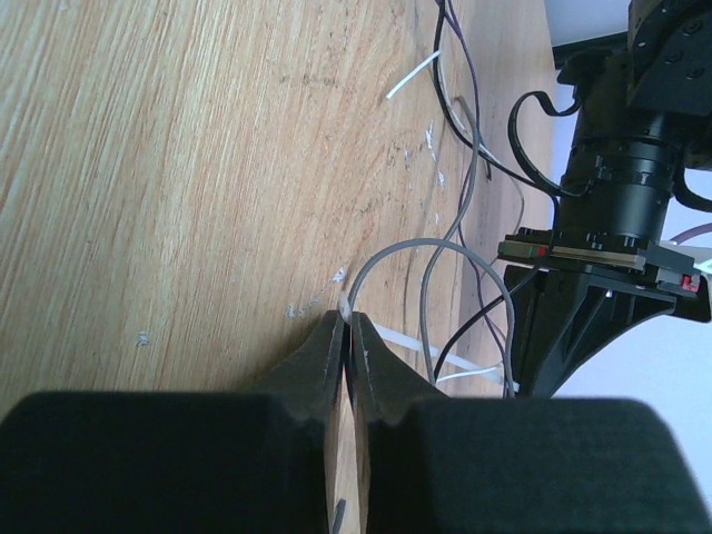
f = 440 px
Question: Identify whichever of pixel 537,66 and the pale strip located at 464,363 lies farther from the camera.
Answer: The more distant is pixel 537,66.

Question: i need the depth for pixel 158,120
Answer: The depth is 96 mm.

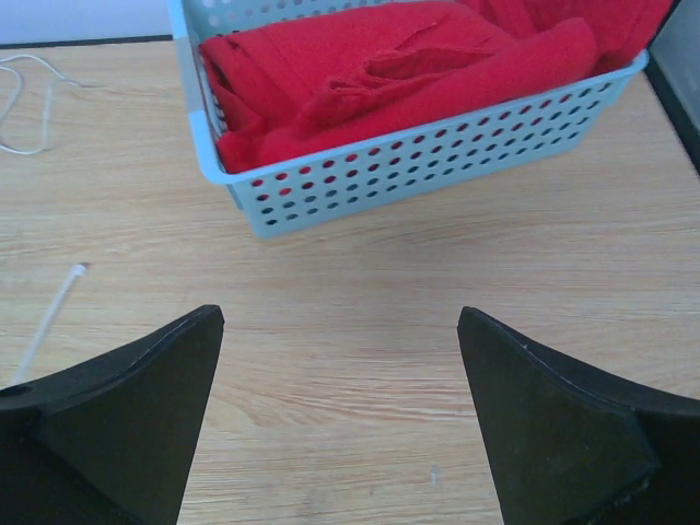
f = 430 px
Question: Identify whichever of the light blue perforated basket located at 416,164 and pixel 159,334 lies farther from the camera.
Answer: The more distant is the light blue perforated basket located at 416,164.

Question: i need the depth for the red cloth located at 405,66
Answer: The depth is 260 mm.

